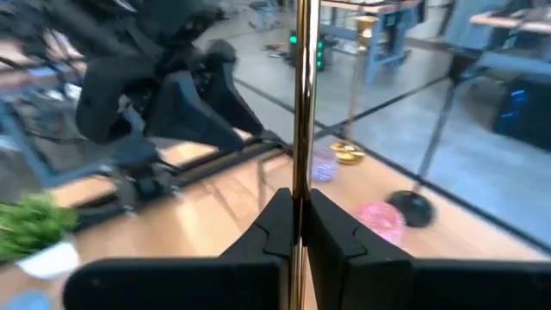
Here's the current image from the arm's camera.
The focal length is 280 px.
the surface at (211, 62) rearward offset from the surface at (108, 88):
12.2 cm
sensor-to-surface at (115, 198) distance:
63.3 cm
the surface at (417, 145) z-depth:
226.2 cm
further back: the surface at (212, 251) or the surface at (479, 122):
the surface at (479, 122)
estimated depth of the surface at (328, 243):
7.2 cm
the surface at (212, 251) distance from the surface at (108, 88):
43.5 cm
